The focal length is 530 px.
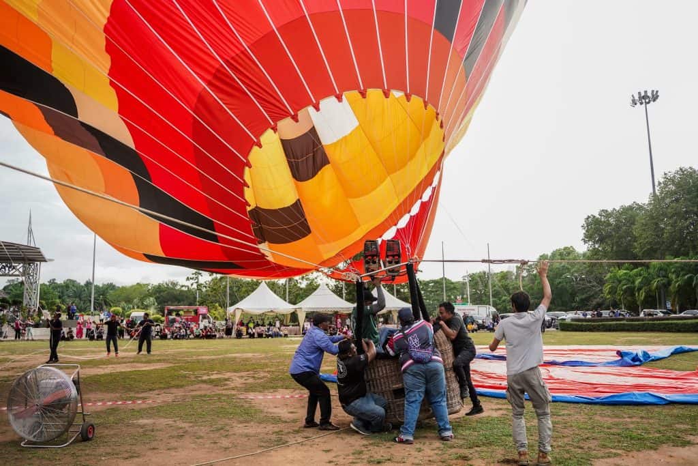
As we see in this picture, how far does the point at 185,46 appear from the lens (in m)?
5.84

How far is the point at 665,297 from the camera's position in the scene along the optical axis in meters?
44.1

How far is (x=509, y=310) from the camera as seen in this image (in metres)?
72.5

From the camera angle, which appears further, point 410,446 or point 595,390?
point 595,390

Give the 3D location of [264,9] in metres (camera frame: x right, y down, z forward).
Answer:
(-0.88, -2.31, 5.52)

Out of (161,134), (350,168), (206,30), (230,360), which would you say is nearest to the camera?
(206,30)

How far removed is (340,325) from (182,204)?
1462 cm

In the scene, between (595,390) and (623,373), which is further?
(623,373)

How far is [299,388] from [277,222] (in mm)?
3076

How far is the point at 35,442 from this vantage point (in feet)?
15.3

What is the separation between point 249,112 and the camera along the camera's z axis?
6398mm

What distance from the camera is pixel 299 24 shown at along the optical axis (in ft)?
18.6

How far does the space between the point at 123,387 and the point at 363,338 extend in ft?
15.0

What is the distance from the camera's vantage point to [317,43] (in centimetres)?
583

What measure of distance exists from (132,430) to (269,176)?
182 inches

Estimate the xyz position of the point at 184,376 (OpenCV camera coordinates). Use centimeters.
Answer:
(-288, 251, 934)

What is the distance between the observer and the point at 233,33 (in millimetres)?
5672

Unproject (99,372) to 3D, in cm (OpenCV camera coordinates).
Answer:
(-471, 262, 1007)

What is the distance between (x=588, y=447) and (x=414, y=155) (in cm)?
492

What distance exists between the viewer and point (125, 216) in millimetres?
9312

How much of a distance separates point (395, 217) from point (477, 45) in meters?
3.70

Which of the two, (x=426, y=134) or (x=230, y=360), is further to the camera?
(x=230, y=360)

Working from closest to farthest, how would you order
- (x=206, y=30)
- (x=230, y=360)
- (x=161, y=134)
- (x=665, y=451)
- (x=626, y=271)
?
(x=665, y=451), (x=206, y=30), (x=161, y=134), (x=230, y=360), (x=626, y=271)
